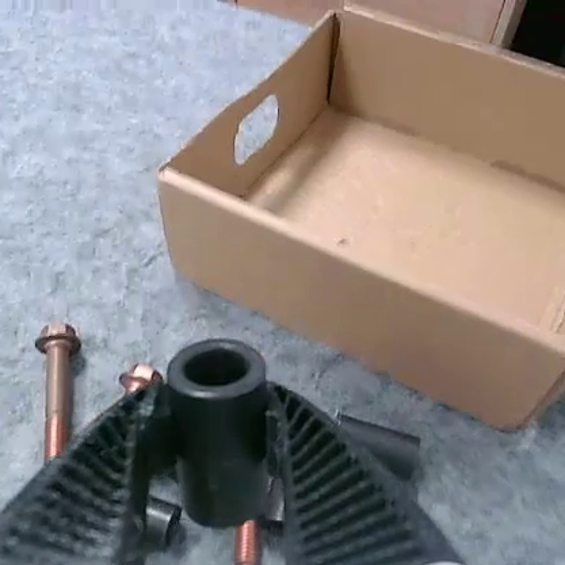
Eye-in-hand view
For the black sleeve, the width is 1.8 centimeters.
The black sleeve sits 12.2 centimeters from the camera.
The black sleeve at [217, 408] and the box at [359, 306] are 15.1 centimeters apart.
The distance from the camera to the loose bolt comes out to 27.8 centimeters.
